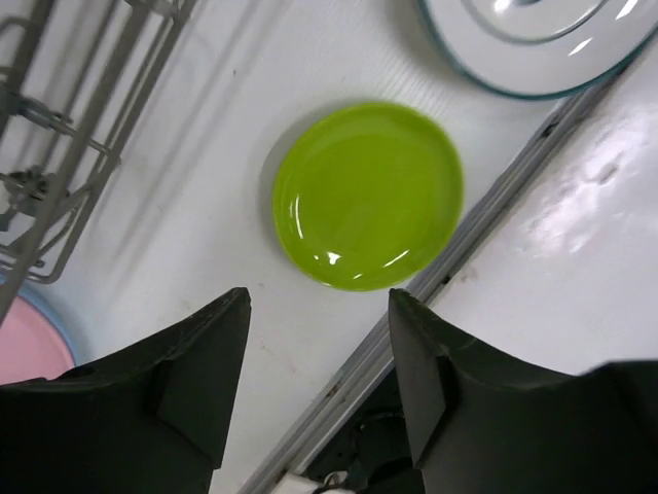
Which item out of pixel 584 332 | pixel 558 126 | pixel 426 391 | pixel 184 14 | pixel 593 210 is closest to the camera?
pixel 426 391

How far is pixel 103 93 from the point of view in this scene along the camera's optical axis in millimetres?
256

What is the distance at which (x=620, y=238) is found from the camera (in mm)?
385

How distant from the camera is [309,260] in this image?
0.327 m

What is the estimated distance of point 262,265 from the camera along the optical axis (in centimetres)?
33.2

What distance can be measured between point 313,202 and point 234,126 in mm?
79

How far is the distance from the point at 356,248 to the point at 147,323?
0.609ft

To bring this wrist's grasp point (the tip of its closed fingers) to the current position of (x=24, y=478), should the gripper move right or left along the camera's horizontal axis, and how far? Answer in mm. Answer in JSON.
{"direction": "left", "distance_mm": 30}

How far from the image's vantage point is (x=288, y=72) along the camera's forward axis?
0.890 feet

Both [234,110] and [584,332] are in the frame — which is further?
[584,332]

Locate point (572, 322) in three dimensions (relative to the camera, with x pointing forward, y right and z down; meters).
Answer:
(0.424, 0.255, 0.074)

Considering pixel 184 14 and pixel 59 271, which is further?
pixel 59 271

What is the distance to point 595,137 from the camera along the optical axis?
0.334 metres

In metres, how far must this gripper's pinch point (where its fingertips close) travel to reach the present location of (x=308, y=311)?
0.214

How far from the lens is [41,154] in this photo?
0.263 metres

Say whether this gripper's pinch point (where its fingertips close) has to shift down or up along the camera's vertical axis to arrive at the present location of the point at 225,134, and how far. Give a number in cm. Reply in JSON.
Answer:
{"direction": "up", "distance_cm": 9.9}

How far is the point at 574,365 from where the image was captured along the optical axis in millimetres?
456

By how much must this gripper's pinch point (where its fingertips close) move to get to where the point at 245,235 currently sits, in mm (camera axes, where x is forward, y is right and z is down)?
(168, -62, -30)

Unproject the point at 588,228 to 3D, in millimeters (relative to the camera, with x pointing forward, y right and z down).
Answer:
(373, 240, -22)

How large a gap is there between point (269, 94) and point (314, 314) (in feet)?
0.617

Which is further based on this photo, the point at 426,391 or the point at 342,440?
the point at 342,440

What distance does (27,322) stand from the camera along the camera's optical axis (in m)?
0.298

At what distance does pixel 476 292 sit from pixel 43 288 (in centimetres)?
36.7

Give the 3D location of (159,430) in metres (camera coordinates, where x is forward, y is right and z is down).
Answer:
(0.074, -0.032, 0.033)

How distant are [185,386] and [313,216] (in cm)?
23.7

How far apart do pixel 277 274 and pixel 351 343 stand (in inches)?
4.15

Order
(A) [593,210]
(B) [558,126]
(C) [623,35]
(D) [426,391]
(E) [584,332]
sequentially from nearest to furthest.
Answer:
(D) [426,391] → (C) [623,35] → (B) [558,126] → (A) [593,210] → (E) [584,332]
